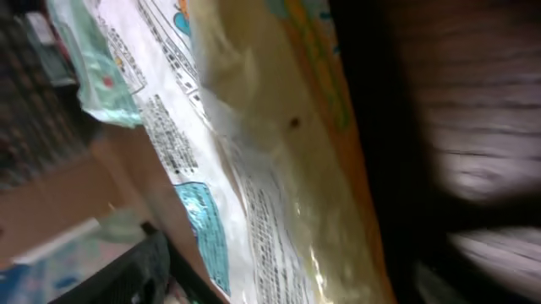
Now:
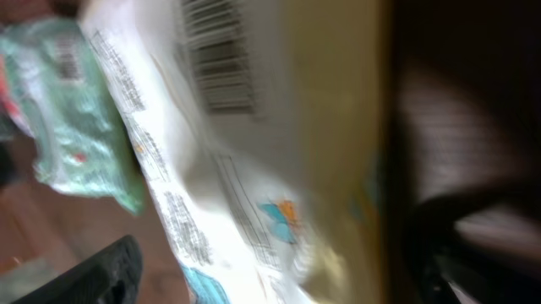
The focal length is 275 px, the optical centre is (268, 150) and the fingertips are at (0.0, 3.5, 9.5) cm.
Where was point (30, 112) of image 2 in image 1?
[68, 40]
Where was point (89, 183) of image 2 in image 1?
[119, 109]
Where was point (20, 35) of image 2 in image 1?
out of view
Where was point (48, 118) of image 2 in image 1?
[78, 42]
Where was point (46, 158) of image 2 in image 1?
[83, 85]
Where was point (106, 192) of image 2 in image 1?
[135, 119]
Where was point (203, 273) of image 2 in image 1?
[195, 181]
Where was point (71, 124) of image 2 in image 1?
[98, 48]
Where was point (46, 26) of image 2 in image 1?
out of view
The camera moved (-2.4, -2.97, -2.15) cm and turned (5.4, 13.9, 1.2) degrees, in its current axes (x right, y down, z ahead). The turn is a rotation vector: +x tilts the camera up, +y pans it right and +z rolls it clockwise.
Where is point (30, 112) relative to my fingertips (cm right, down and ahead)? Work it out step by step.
In image 1: (68, 40)
Lens distortion: small
With the camera's turn undone = (68, 40) rotated by (-5.4, -13.9, -1.2) degrees = (-50, 52)
Shift in x = -50 - 30 = -80 px
Pixels from centre = -50 - 268 = -318 px
Depth = (focal length * move right - pixels from centre * move ahead) / shift = (275 * (-2.4) - (-318) * (-2.15)) / (-80) = (-660 - 683.7) / (-80) = -1343.7 / (-80) = 16.8 cm
Right of the camera ~ -14.7 cm
Down from the camera ~ -2.4 cm
From the fingertips = (right, down, depth) - fingertips = (-14.7, -2.4, 16.8) - (0.0, 3.5, 9.5) = (-14.7, -5.9, 7.3) cm
Between the fingers? no
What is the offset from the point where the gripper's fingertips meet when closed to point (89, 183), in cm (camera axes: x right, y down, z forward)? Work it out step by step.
In image 1: (119, 109)
Lens distortion: small
With the camera's turn undone = (119, 109) rotated by (-5.4, -13.9, -1.2) degrees = (19, 135)
Shift in x = 19 - 89 = -70 px
Pixels from centre = 19 - 268 = -249 px
Depth = (focal length * move right - pixels from centre * move ahead) / shift = (275 * (-2.4) - (-249) * (-2.15)) / (-70) = (-660 - 535.35) / (-70) = -1195.35 / (-70) = 17.1 cm
Right of the camera = (x - centre x) * depth / focal length = (89 - 268) * 17.1 / 275 = -11.1 cm
Down from the camera = (y - centre y) * depth / focal length = (183 - 150) * 17.1 / 275 = 2.1 cm
From the fingertips = (right, down, depth) - fingertips = (-11.1, 2.1, 17.1) - (0.0, 3.5, 9.5) = (-11.1, -1.4, 7.6) cm
Between the fingers? no
